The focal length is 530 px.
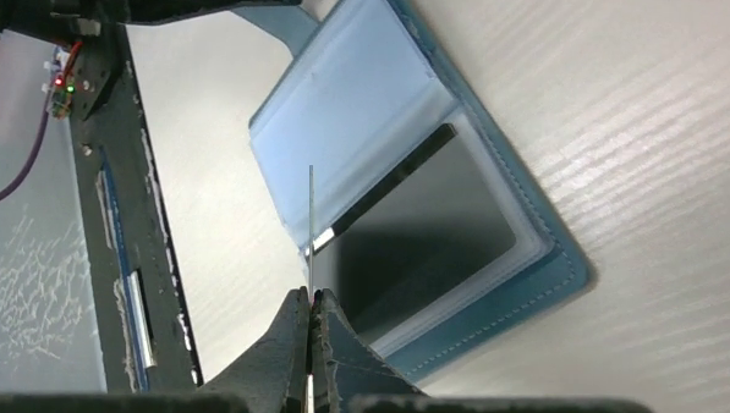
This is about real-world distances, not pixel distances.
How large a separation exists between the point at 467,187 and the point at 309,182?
0.079m

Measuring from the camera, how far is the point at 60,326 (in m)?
0.437

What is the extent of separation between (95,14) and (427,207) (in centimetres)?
15.5

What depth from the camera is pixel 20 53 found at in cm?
62.4

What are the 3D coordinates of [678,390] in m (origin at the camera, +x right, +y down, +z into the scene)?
(0.082, 0.049, 0.144)

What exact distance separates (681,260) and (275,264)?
169 millimetres

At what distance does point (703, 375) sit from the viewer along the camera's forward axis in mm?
141

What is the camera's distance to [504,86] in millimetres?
189

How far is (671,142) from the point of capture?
0.153m

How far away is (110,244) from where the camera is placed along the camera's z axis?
378 millimetres

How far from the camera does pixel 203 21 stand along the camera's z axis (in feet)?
1.090

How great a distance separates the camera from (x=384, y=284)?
201mm

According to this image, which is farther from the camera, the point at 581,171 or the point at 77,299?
the point at 77,299

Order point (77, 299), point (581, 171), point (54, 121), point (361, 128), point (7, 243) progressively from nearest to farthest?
point (581, 171) → point (361, 128) → point (77, 299) → point (54, 121) → point (7, 243)

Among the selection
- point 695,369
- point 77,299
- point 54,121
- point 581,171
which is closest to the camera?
point 695,369

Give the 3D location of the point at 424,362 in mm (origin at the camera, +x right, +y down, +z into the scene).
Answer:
(21, 56, 187)

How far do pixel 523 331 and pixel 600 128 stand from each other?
66mm

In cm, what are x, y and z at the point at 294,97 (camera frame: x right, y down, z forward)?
(-3.3, -5.1, 24.7)

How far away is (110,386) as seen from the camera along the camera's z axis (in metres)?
0.359

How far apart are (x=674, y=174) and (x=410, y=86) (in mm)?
93

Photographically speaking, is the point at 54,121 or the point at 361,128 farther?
the point at 54,121

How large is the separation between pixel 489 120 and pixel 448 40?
3.9 cm

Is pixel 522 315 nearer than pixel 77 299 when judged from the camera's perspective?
Yes
